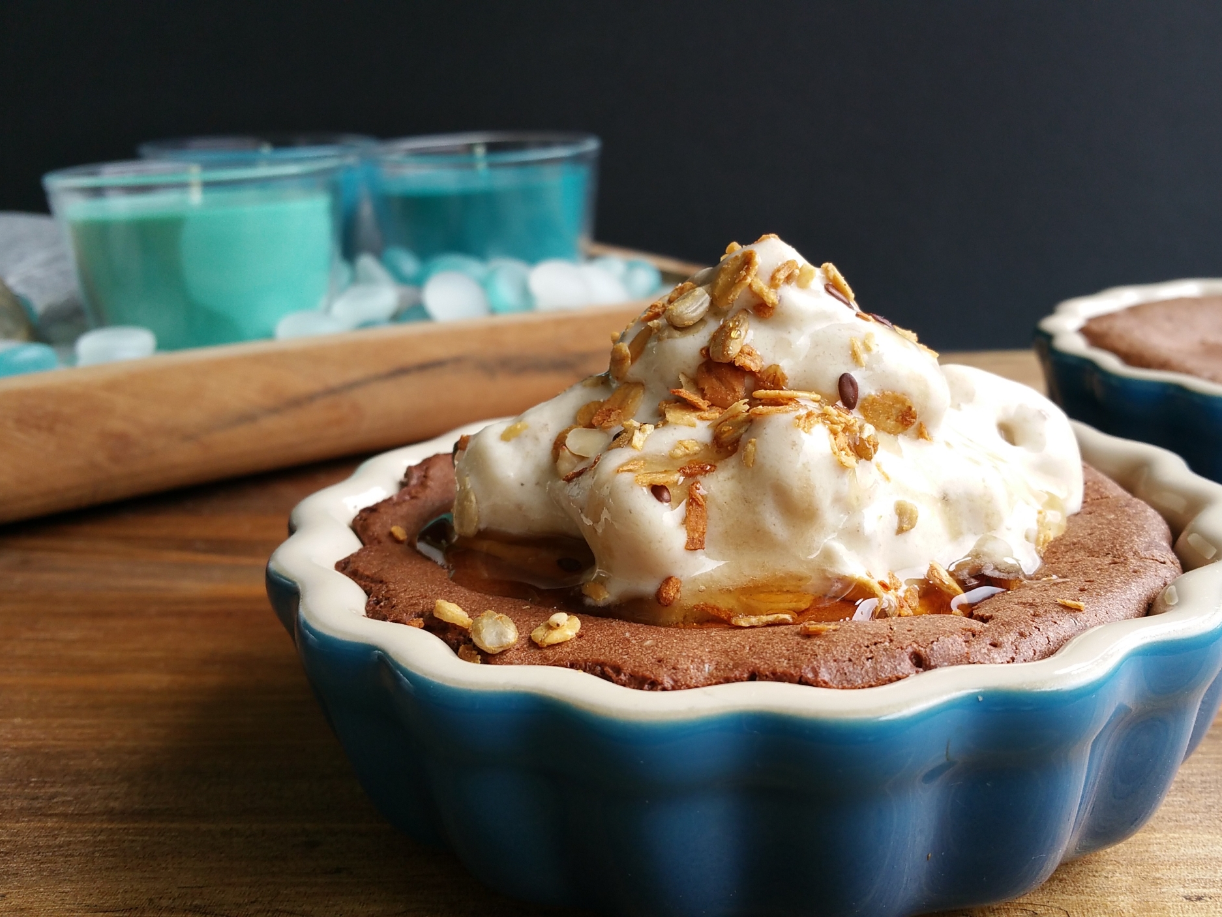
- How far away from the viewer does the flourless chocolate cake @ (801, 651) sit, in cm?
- Roughly 20.9 centimeters from the viewpoint.
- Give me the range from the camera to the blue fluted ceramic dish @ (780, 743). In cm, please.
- I'd estimate 19.4 centimeters.
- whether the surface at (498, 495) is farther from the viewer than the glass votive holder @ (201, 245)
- no
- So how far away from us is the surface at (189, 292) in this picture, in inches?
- About 16.4 inches.
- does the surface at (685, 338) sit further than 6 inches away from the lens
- yes
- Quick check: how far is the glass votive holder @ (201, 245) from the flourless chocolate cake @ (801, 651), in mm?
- Approximately 254 millimeters.
